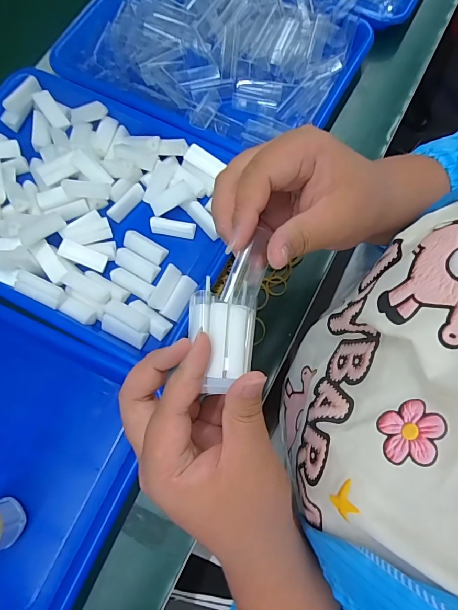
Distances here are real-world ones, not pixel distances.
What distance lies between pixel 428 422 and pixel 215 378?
11.8 centimetres

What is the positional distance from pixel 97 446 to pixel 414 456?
275 mm

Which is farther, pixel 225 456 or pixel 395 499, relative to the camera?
pixel 225 456

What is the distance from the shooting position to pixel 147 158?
0.416 m

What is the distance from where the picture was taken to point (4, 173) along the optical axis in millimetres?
410

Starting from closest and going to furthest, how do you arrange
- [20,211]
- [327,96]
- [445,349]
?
[445,349]
[20,211]
[327,96]

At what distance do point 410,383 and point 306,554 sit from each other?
0.396 feet

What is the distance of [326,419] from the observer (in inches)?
9.58

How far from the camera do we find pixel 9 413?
1.196 ft

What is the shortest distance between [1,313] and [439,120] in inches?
33.41

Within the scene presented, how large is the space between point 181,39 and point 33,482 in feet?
1.666

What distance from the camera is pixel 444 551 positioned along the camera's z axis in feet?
0.519

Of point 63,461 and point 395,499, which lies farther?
point 63,461

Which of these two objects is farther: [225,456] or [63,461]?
[63,461]

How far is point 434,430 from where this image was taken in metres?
0.194

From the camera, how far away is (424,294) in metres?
0.211

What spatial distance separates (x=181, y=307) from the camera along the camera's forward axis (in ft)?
1.262

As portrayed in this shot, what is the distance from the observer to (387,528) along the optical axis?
177 mm

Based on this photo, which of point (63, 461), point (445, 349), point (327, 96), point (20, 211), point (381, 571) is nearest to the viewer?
point (381, 571)

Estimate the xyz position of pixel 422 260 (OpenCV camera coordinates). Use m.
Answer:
(0.113, -0.025, 0.218)

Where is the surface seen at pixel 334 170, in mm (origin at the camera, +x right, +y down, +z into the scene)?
(67, -84, 242)

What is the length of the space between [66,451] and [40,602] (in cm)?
11.8

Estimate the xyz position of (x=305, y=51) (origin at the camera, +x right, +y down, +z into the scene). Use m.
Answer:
(0.092, -0.297, 0.458)
